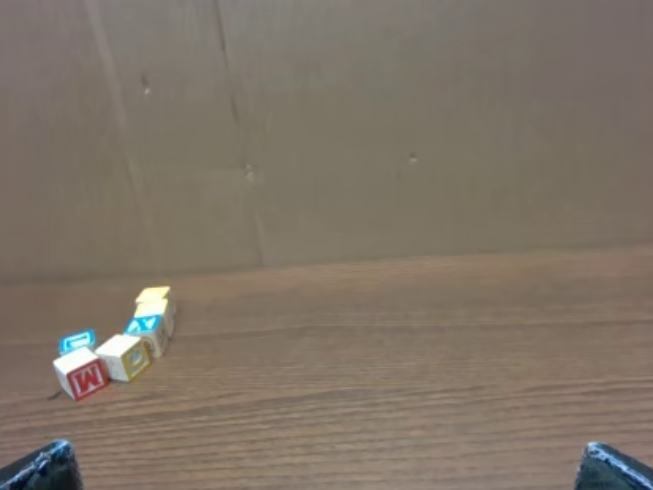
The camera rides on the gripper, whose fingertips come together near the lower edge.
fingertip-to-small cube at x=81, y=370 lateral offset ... 21.0 centimetres left
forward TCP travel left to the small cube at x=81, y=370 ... 29.3 centimetres
